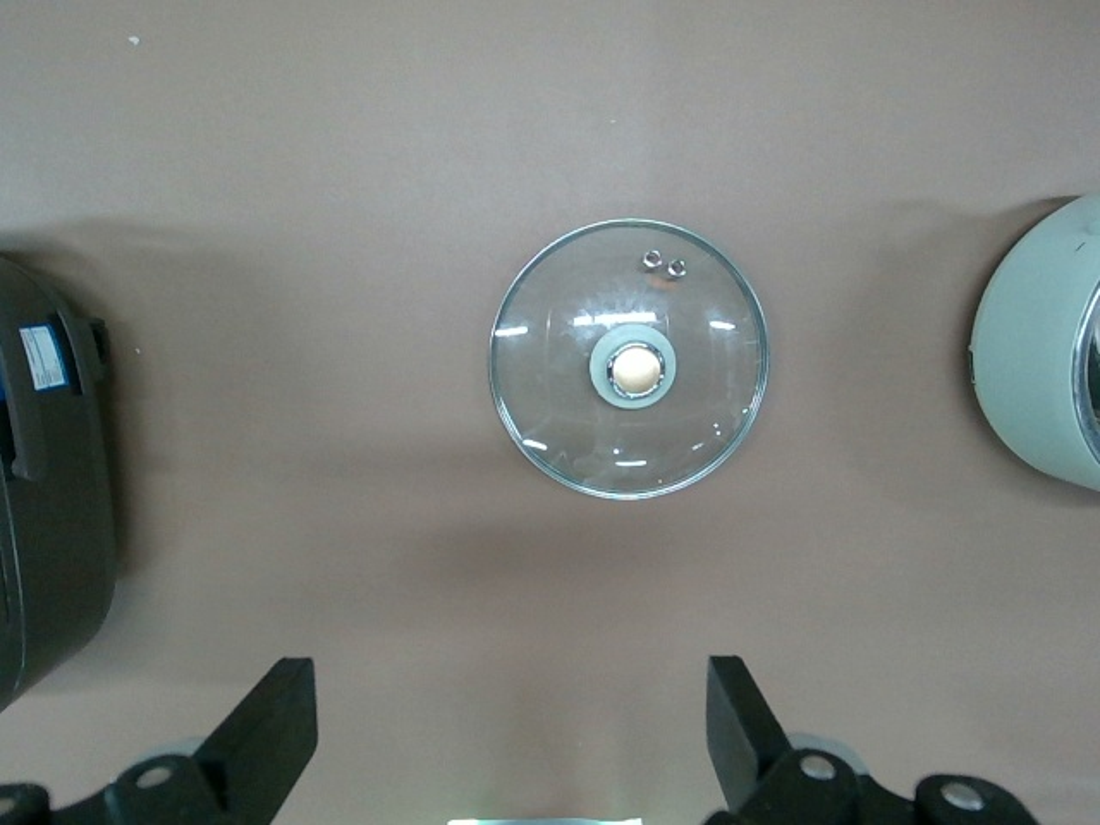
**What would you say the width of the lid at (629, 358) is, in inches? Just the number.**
9.3

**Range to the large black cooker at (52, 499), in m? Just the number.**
0.476

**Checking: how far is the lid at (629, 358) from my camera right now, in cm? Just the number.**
53.5

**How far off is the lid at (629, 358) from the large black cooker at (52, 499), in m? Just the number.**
0.440

